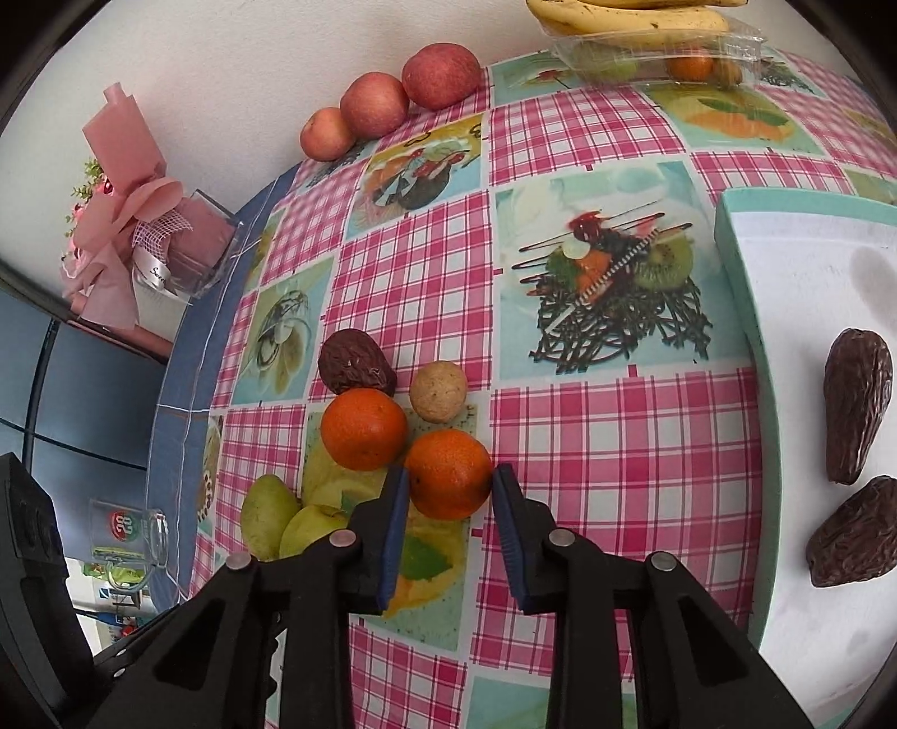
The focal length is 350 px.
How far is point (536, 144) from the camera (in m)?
0.176
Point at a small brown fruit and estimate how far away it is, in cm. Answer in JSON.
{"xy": [439, 391], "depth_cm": 13.9}
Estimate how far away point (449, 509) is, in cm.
12.1
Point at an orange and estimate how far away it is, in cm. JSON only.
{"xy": [449, 474], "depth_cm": 11.9}
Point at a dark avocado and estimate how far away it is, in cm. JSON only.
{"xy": [354, 363], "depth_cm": 16.2}
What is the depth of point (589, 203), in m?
0.150
